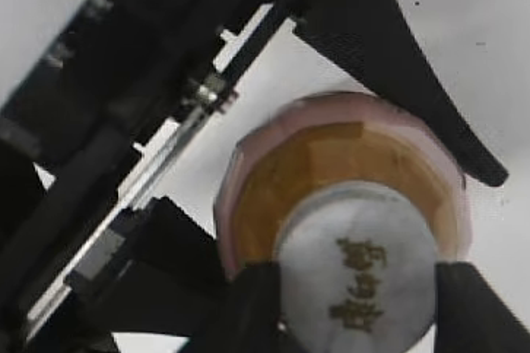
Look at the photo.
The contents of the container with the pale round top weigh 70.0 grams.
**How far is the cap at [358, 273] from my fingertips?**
0.9 centimetres.

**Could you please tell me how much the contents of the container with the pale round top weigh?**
70.0 grams

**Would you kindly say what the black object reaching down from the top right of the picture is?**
A gripper finger

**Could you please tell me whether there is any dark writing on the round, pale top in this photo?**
Yes, there is.

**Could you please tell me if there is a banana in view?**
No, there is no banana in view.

